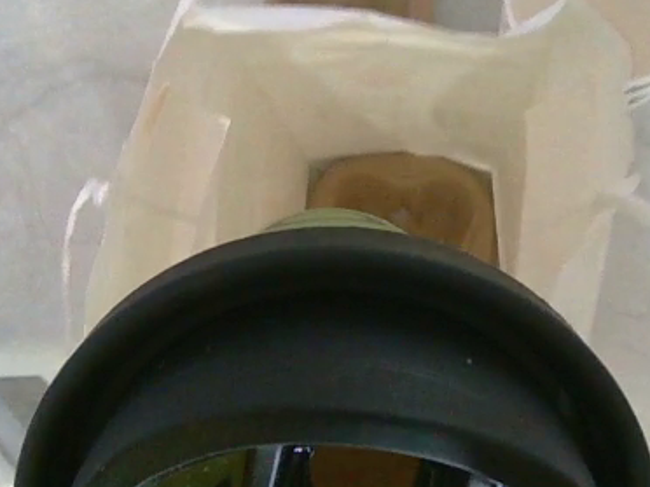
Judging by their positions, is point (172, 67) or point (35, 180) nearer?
point (172, 67)

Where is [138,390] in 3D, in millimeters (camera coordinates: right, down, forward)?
(-23, 18, 84)

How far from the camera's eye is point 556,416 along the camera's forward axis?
0.087 m

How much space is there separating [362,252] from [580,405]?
0.125ft

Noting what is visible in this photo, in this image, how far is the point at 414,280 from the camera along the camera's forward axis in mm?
86

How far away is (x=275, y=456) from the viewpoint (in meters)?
0.076

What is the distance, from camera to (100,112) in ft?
1.625

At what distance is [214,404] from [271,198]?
268mm

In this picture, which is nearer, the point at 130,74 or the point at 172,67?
the point at 172,67

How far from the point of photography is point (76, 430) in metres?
0.093

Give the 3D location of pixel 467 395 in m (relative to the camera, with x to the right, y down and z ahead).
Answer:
(0.016, 0.017, 0.075)

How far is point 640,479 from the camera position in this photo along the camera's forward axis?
0.093 metres

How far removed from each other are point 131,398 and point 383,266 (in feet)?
0.115

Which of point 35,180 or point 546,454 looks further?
point 35,180

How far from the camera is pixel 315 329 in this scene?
0.266 ft

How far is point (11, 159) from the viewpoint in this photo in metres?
0.503

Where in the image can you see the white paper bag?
[353,60]

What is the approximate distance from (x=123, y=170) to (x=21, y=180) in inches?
13.32

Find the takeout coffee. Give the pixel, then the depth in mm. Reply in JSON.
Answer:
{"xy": [336, 461], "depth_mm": 80}
